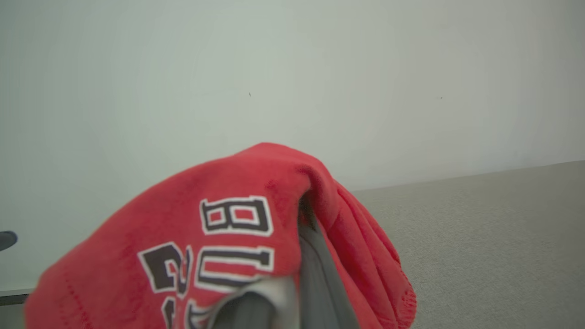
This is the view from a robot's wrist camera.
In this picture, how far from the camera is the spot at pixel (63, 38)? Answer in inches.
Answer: About 18.8 inches
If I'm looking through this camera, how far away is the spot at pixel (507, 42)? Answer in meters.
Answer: About 0.558 meters
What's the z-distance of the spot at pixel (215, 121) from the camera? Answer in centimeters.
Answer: About 58.3 centimeters
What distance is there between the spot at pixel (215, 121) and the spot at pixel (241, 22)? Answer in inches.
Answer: About 9.5 inches
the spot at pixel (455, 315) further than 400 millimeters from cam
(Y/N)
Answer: N
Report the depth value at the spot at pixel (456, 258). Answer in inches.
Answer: About 12.3 inches
